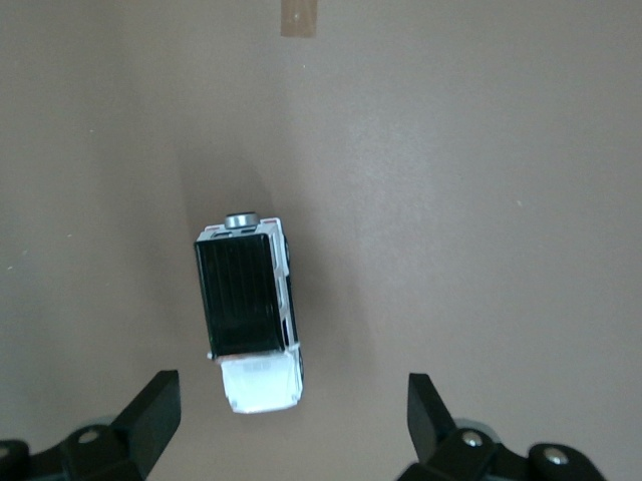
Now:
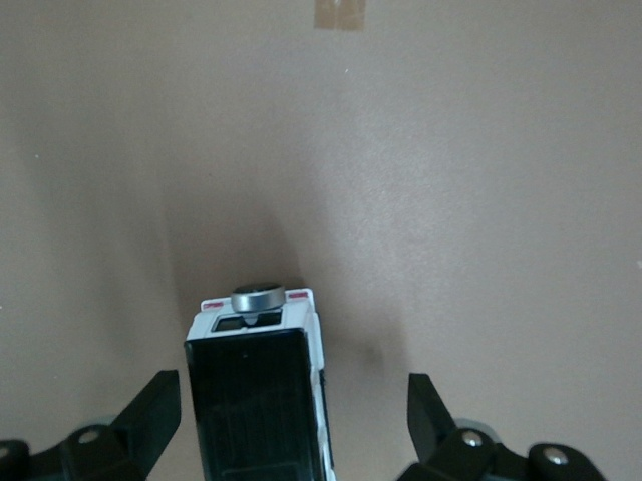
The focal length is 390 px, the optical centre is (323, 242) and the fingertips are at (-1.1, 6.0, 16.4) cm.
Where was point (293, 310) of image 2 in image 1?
[263, 227]
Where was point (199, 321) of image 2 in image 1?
[203, 234]
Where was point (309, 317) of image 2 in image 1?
[275, 231]
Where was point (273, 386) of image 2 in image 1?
[248, 269]
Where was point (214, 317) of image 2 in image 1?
[212, 232]
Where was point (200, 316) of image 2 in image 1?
[204, 232]
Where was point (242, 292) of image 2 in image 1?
[230, 215]
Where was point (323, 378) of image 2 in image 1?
[289, 282]
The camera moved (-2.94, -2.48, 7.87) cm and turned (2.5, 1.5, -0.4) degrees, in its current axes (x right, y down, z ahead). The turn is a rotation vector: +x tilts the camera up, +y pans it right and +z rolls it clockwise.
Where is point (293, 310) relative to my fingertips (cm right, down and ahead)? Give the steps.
In image 1: (263, 227)
Lens distortion: small
Without the rotation = (263, 227) rotated by (-2.5, -1.5, 0.4) degrees = (253, 244)
Disparity in y = 244 - 310 = -66 px
Pixels from centre = 244 - 242 = 2 px
Depth = (focal length * move down - pixels from centre * move ahead) / disparity = (390 * (-2.48) - 2 * 7.87) / (-66) = (-967.2 - 15.74) / (-66) = -982.94 / (-66) = 14.9 cm
Right of the camera = (x - centre x) * depth / focal length = (293 - 323) * 14.9 / 390 = -1.1 cm
Down from the camera = (y - centre y) * depth / focal length = (310 - 242) * 14.9 / 390 = 2.6 cm
From the fingertips = (right, down, depth) - fingertips = (-1.1, 2.6, 14.9) - (-1.1, 6.0, 16.4) = (0.0, -3.4, -1.5) cm
Would closing now pinch that exact spot? no
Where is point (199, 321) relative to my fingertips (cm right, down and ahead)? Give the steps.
In image 1: (203, 234)
Lens distortion: small
Without the rotation = (203, 234) rotated by (-2.5, -1.5, 0.4) degrees = (192, 250)
Disparity in y = 250 - 321 = -71 px
Pixels from centre = 250 - 242 = 8 px
Depth = (focal length * move down - pixels from centre * move ahead) / disparity = (390 * (-2.48) - 8 * 7.87) / (-71) = (-967.2 - 62.96) / (-71) = -1030.16 / (-71) = 14.5 cm
Right of the camera = (x - centre x) * depth / focal length = (199 - 323) * 14.5 / 390 = -4.6 cm
Down from the camera = (y - centre y) * depth / focal length = (321 - 242) * 14.5 / 390 = 2.9 cm
From the fingertips = (right, down, depth) - fingertips = (-4.6, 2.9, 14.5) - (-1.1, 6.0, 16.4) = (-3.5, -3.1, -1.9) cm
Would closing now pinch that exact spot? no
